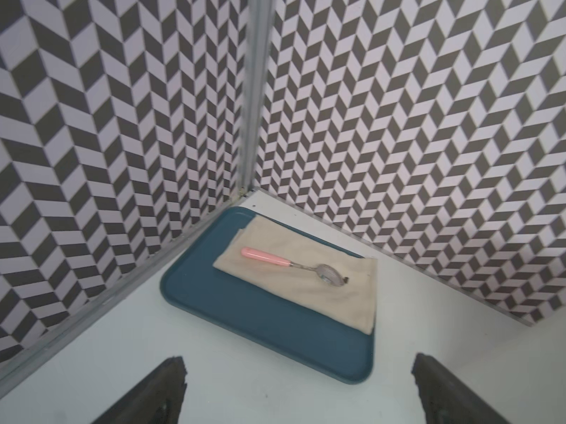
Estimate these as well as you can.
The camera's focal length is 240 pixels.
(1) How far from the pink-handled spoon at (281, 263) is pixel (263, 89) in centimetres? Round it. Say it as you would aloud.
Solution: thirty-three centimetres
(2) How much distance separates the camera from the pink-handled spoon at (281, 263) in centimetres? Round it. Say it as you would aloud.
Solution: forty-two centimetres
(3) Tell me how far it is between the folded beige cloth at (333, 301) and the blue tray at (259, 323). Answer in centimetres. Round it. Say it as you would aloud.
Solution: twelve centimetres
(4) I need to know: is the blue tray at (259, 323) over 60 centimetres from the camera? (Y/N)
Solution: N
